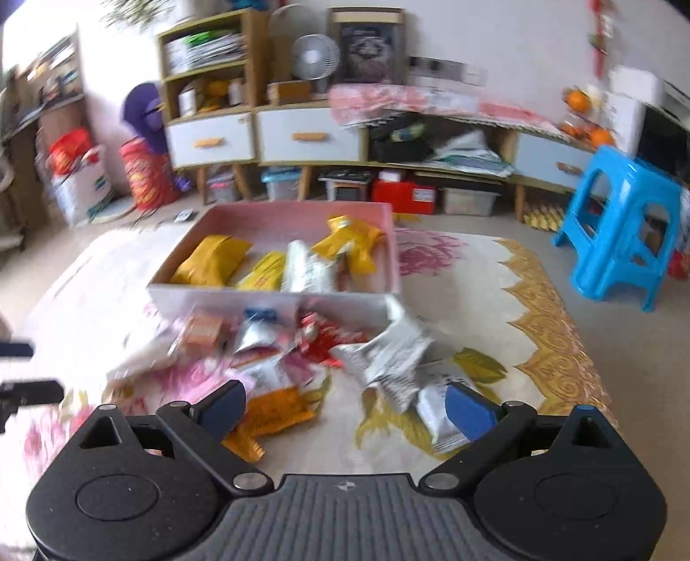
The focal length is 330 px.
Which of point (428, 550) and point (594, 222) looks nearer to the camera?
point (428, 550)

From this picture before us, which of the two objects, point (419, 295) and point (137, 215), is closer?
point (419, 295)

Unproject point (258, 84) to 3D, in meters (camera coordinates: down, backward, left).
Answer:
(-0.719, -1.016, 0.314)

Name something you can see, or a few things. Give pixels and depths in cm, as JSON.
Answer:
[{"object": "silvery pouch", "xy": [303, 270], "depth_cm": 31.1}]

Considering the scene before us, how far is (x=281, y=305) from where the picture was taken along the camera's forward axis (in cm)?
28.7

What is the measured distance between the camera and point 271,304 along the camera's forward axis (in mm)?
289

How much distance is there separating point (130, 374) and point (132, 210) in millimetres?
1496

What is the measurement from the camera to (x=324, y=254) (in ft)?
1.136

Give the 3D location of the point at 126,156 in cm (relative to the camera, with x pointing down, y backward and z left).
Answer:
(-59.9, -119.7, 100.6)

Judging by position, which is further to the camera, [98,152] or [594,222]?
[98,152]

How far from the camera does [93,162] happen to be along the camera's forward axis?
124.5 centimetres

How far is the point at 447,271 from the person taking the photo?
1.254ft

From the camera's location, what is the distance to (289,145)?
1110mm

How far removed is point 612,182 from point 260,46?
127.3cm

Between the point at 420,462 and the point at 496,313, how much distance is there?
19.0 cm

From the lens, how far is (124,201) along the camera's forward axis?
1483mm

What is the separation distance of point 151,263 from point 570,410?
533mm

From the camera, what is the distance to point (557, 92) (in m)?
1.016
